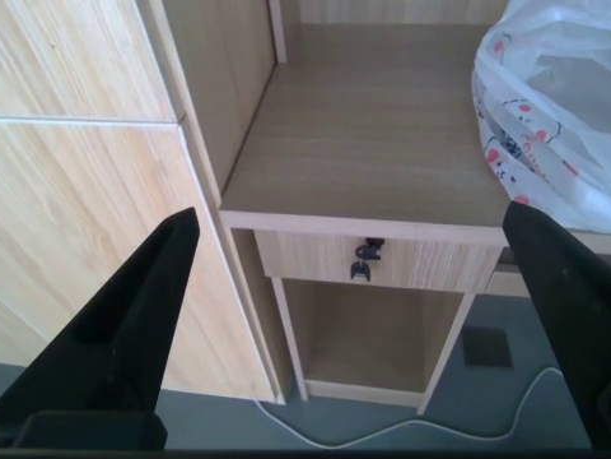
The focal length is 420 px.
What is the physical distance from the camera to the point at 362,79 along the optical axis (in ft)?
1.95

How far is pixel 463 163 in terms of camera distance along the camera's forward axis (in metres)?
0.48

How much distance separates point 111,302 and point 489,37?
1.587 ft

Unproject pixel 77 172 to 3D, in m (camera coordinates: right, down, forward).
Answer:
(-0.235, -0.058, 0.437)

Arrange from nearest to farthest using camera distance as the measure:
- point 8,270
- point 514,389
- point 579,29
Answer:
point 579,29 → point 8,270 → point 514,389

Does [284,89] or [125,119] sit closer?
[125,119]

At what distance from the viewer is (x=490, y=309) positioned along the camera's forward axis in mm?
1083

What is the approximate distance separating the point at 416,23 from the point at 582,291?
702 mm

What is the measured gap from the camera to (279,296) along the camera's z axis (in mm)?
614

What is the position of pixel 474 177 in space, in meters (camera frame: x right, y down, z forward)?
(0.189, -0.057, 0.464)

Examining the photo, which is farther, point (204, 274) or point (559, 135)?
point (204, 274)

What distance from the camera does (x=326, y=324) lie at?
0.96m

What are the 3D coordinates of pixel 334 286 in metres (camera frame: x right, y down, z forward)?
(0.073, 0.138, 1.013)

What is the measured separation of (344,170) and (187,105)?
0.627 feet

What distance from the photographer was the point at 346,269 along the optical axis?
509mm

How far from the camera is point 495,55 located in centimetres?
45.6

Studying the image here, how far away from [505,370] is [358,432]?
384 mm

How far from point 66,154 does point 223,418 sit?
2.446 ft

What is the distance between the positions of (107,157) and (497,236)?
39.3cm

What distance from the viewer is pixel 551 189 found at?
0.39 m

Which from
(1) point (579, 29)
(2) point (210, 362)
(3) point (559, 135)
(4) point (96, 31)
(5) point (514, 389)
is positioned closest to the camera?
(4) point (96, 31)

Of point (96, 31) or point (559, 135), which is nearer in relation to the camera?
point (96, 31)

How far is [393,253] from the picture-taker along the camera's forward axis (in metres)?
0.47
